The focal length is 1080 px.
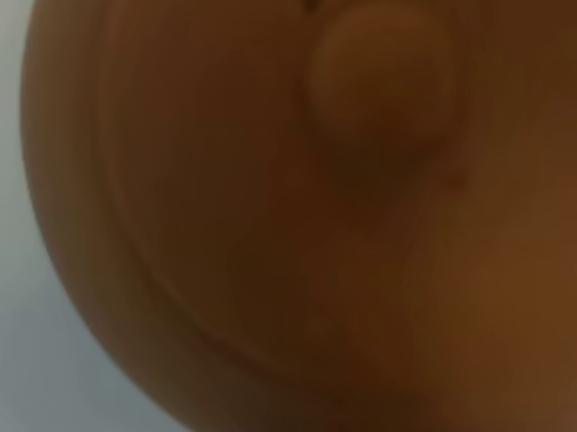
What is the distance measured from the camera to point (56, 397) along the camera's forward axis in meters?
0.261

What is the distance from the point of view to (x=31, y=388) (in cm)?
26.3

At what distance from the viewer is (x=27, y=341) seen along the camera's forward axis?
0.857 ft

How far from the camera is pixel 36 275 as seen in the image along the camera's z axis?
257 millimetres

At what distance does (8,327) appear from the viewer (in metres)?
0.263

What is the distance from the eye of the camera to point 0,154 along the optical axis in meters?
0.255

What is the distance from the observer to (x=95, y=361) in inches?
10.06
